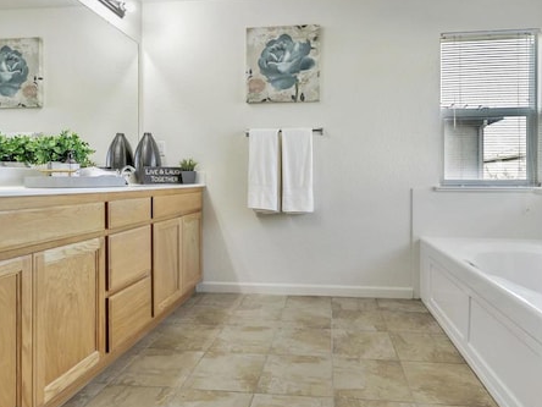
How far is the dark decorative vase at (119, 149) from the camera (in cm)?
231.8
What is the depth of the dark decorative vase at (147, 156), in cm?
239.5
